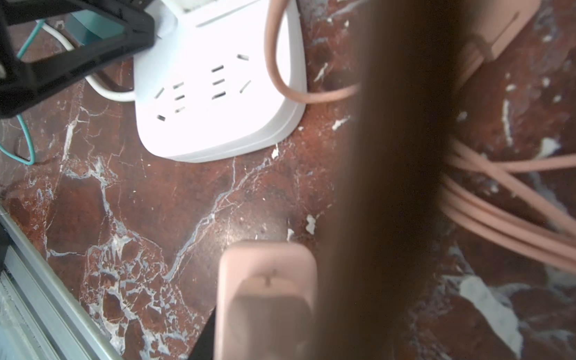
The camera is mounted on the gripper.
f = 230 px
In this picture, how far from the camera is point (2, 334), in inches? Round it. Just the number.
9
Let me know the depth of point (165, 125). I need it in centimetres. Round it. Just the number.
12
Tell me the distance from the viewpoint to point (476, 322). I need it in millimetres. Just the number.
100
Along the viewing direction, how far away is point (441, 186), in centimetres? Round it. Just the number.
10
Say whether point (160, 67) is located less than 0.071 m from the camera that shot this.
no
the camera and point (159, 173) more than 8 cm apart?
yes
